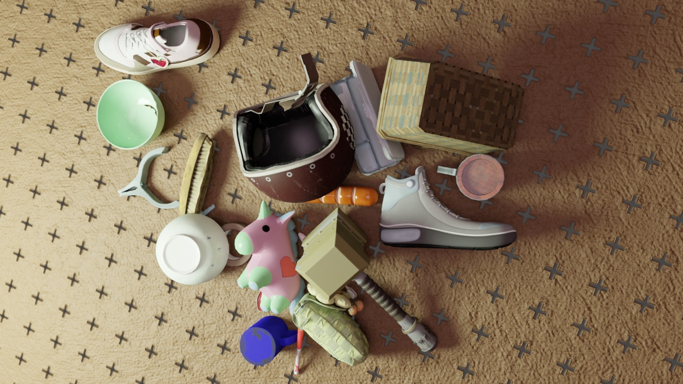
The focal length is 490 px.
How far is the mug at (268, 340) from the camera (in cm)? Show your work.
Edge pixels: (243, 357), (286, 324)
Physical size ≈ 11.3 cm
Apparent size = √((286 − 243)² + (357 − 324)²) = 54 px
Distance = focal length × physical size / apparent size = 490 × 11.3 / 54 = 102.5 cm
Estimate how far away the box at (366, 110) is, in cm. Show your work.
Edge pixels: (351, 60), (393, 166)
Physical size ≈ 22.5 cm
Apparent size = √((393 − 351)² + (166 − 60)²) = 114 px
Distance = focal length × physical size / apparent size = 490 × 22.5 / 114 = 96.7 cm
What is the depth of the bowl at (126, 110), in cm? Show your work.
Edge pixels: (129, 79), (129, 149)
Physical size ≈ 15.6 cm
Apparent size = 149 − 79 = 70 px
Distance = focal length × physical size / apparent size = 490 × 15.6 / 70 = 109.2 cm
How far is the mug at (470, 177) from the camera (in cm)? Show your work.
Edge pixels: (437, 172), (504, 172)
Physical size ≈ 12.4 cm
Apparent size = 504 − 437 = 67 px
Distance = focal length × physical size / apparent size = 490 × 12.4 / 67 = 90.7 cm
